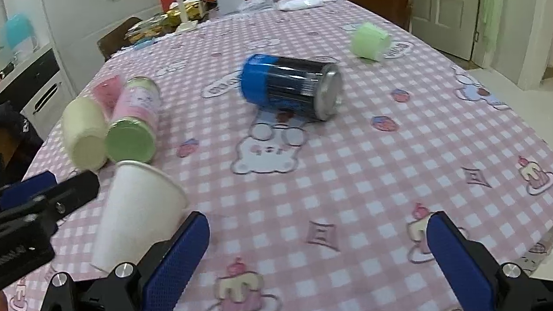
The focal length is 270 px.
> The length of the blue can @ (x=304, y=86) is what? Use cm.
12.1 centimetres
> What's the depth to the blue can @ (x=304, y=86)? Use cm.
27.8 centimetres
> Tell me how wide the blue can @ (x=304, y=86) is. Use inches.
2.3 inches
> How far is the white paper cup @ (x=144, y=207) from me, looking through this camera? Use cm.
16.0 centimetres
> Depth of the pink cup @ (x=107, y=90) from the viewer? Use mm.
328 millimetres
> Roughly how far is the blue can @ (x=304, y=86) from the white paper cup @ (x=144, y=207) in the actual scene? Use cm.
19.1 centimetres
